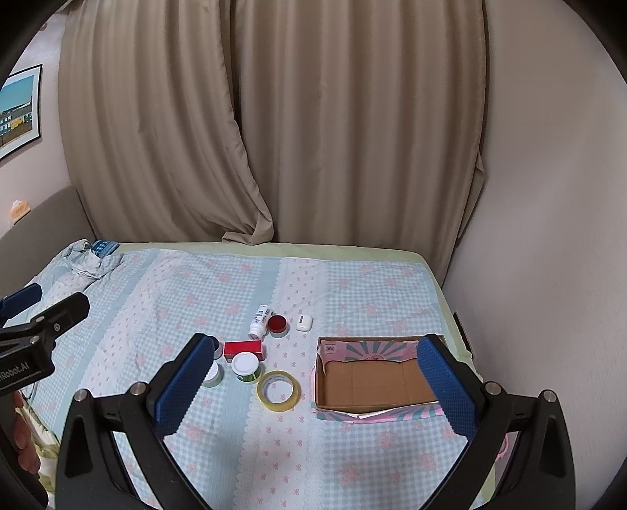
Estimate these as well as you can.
The Euclidean distance from the empty pink cardboard box at (376, 383) to the white-lidded jar at (246, 366) measures 32.2 centimetres.
The range from the camera to the white-lidded jar at (246, 366) is 52.8 centimetres.
Pixel (459, 410) sits 6.5 centimetres from the camera.
distance from the red-lidded jar at (277, 325) to the yellow tape roll at (278, 390) is roughly 19.0 centimetres
For pixel (290, 365) versus pixel (206, 192), the deeper object is pixel (206, 192).
